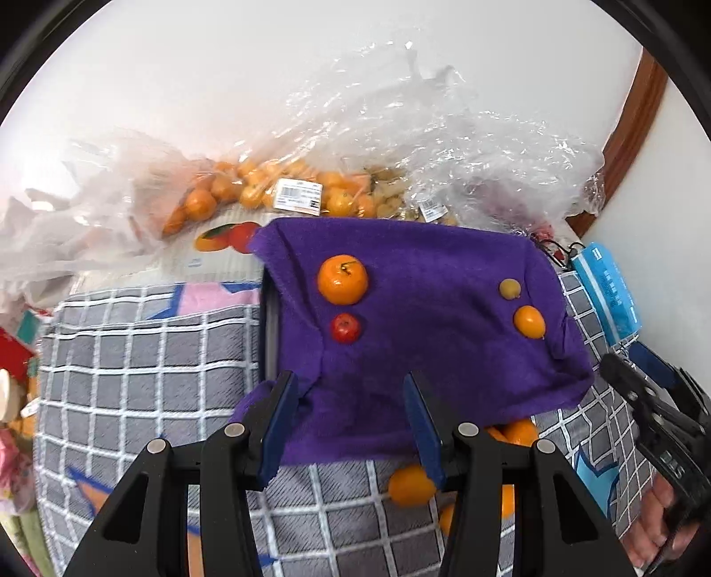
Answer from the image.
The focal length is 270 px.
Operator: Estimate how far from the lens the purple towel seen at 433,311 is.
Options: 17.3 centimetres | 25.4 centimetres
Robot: 25.4 centimetres
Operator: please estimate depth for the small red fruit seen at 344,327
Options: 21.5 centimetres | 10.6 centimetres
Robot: 21.5 centimetres
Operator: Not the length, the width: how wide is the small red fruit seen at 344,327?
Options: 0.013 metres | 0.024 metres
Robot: 0.024 metres
